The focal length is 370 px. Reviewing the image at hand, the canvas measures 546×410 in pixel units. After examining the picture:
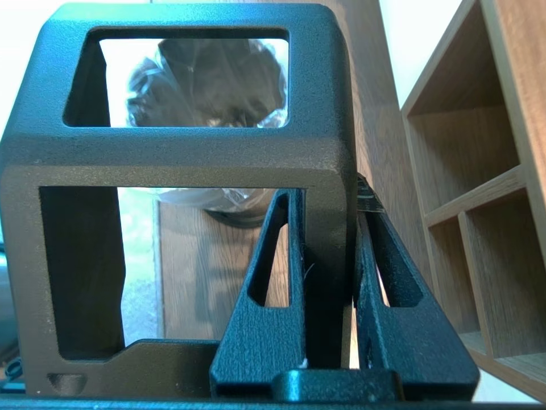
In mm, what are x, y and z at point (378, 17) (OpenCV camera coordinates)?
(218, -389, 742)

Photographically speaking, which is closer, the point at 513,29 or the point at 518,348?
the point at 513,29

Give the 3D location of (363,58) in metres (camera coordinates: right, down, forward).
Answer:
(0.183, -0.297, 0.727)

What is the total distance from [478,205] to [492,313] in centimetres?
12.9

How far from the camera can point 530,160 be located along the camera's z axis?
28.7 centimetres

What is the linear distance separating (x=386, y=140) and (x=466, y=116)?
164mm

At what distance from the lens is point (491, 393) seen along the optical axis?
388mm

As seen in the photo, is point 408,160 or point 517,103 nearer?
point 517,103

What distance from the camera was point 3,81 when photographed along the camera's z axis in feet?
2.60

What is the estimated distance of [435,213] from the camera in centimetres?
48.4

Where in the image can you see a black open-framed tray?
(179, 153)

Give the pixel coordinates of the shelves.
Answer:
(475, 188)

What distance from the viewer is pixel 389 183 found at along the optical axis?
2.222 ft

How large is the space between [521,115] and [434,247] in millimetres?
277

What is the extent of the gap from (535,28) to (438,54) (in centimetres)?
12.3

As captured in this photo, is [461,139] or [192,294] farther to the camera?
[192,294]

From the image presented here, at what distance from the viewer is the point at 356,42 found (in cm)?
73.6

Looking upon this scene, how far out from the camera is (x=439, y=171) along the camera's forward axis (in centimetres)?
54.6

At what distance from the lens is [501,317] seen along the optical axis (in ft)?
1.27
